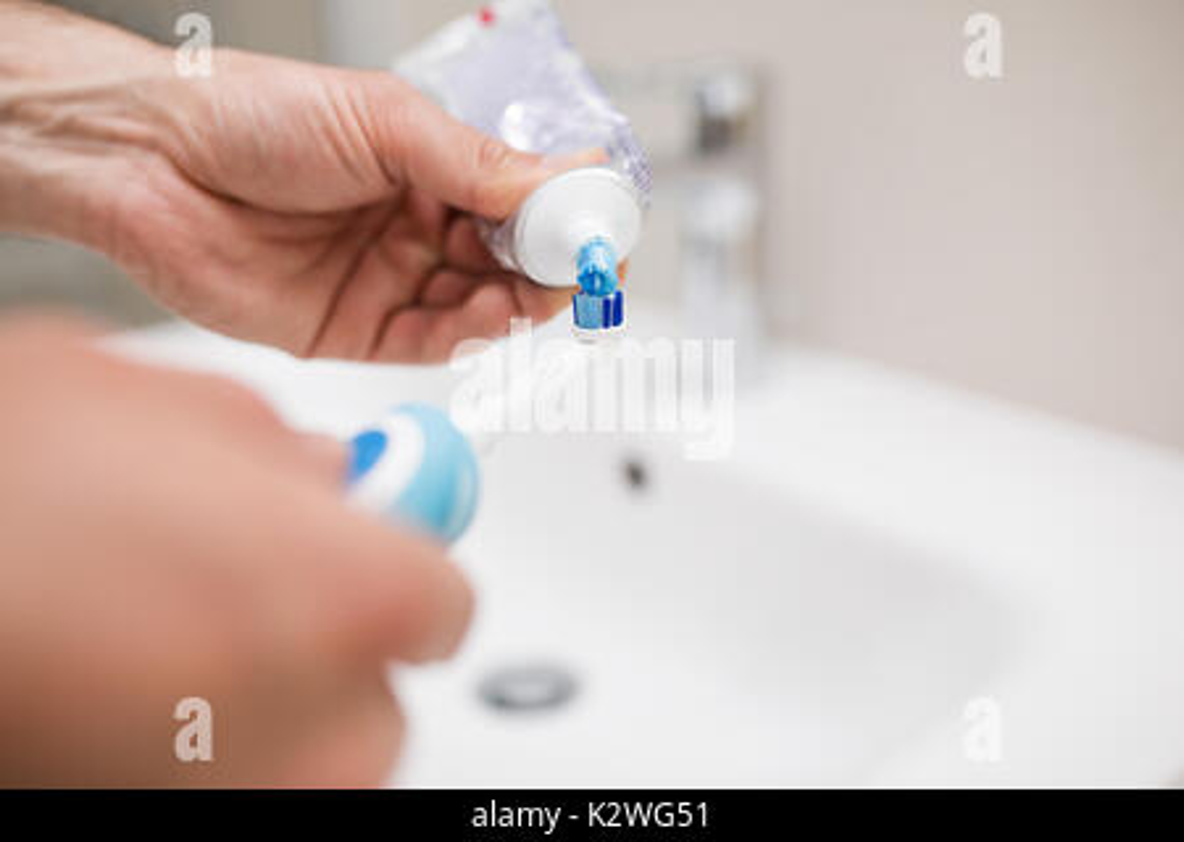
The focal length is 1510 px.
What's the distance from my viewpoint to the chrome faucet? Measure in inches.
28.3

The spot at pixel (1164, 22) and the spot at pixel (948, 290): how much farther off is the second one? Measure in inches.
4.0

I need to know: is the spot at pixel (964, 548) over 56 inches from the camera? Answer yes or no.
No.

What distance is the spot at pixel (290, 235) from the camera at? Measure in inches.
22.9

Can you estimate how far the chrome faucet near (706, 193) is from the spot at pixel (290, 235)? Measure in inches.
8.7

